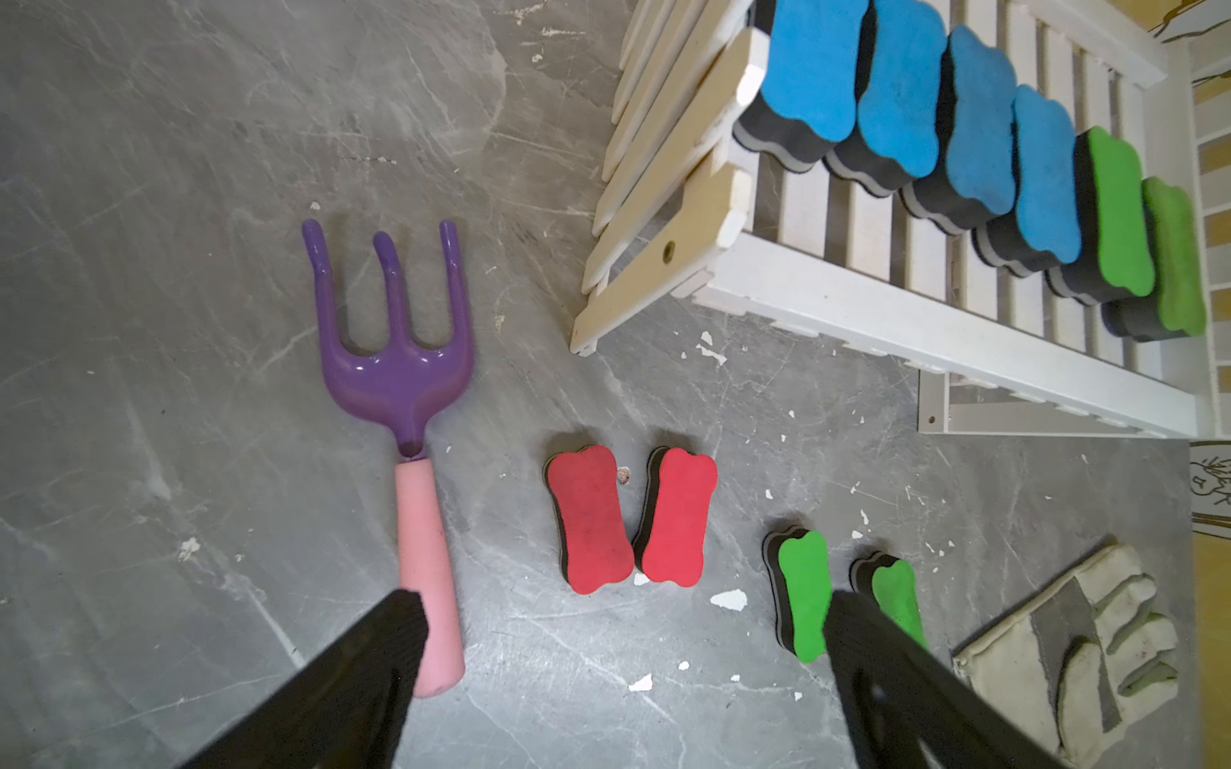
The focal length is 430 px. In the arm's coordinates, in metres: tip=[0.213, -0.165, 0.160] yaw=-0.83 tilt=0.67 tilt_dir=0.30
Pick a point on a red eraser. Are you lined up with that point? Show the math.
Red eraser: pixel (596, 551)
Spot straight below the gripper: (528, 505)
Offset right in the picture ≈ 0.034 m
Offset up in the picture ≈ -0.022 m
Picture right, in the arm's axes = (cos(yaw), sin(yaw)) = (cos(-0.83), sin(-0.83)) = (0.675, -0.738)
Picture up, in the arm's axes = (-sin(yaw), cos(yaw)) = (0.738, 0.675)
Move = offset right × picture right + offset up × picture up = 0.034 × (0.675, -0.738) + (-0.022) × (0.738, 0.675) = (0.007, -0.040) m
Target = tip + move = (0.213, -0.165) + (0.007, -0.040) = (0.220, -0.205) m
Length of the move = √(0.007² + (-0.040)²) = 0.041 m
Lined up (within 0.02 m)? 0.041 ≥ 0.02, so no
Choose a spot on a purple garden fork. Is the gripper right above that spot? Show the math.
Purple garden fork: pixel (391, 388)
Spot straight below the gripper: (528, 505)
Offset right in the picture ≈ -0.071 m
Offset up in the picture ≈ 0.060 m
Picture right, in the arm's axes = (cos(yaw), sin(yaw)) = (cos(-0.83), sin(-0.83)) = (0.675, -0.738)
Picture up, in the arm's axes = (-sin(yaw), cos(yaw)) = (0.738, 0.675)
Move = offset right × picture right + offset up × picture up = -0.071 × (0.675, -0.738) + 0.060 × (0.738, 0.675) = (-0.004, 0.093) m
Target = tip + move = (0.213, -0.165) + (-0.004, 0.093) = (0.209, -0.072) m
Length of the move = √((-0.004)² + 0.093²) = 0.093 m
Lined up (within 0.02 m)? 0.093 ≥ 0.02, so no
